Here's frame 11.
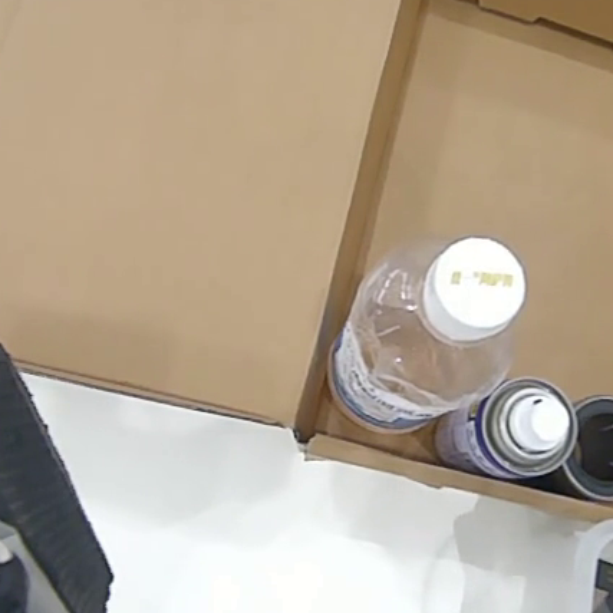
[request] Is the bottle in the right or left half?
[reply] right
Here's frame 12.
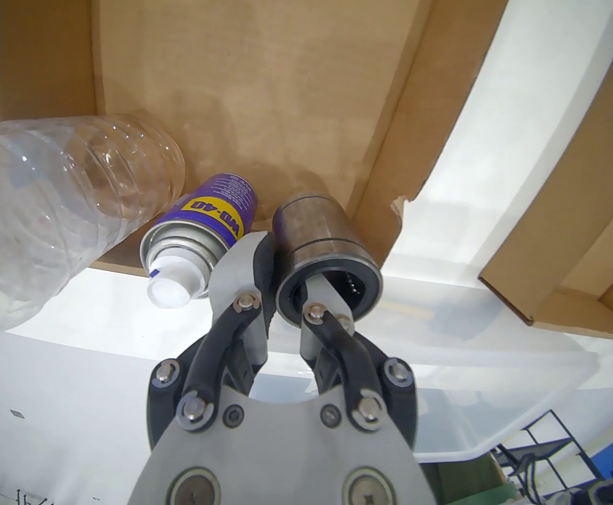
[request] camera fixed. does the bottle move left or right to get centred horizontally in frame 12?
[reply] right
